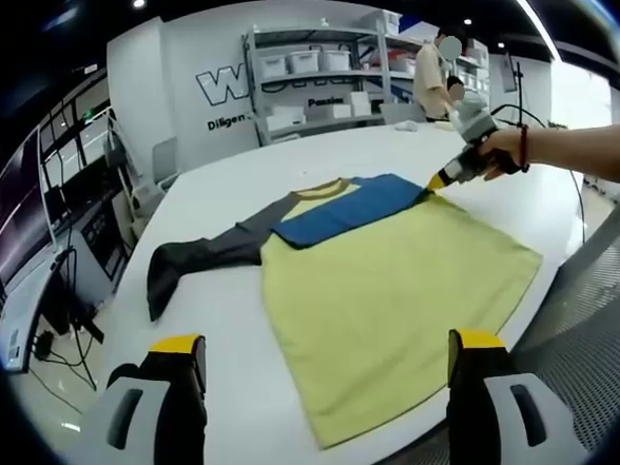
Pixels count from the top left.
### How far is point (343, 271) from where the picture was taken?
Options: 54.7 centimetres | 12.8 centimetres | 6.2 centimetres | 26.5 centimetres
26.5 centimetres

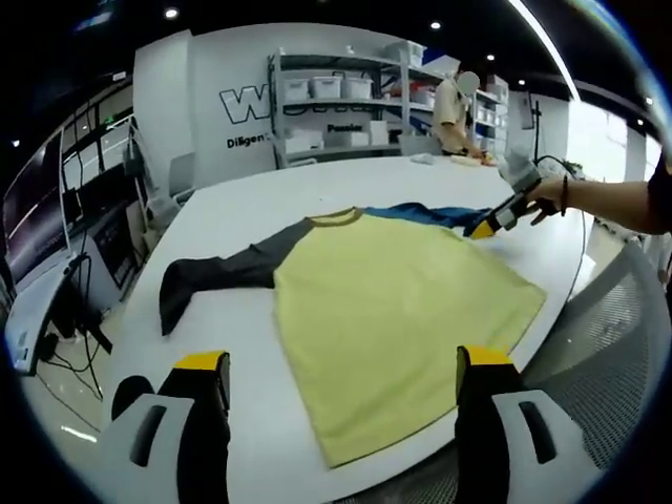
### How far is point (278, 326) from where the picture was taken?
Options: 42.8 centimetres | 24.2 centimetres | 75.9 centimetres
24.2 centimetres

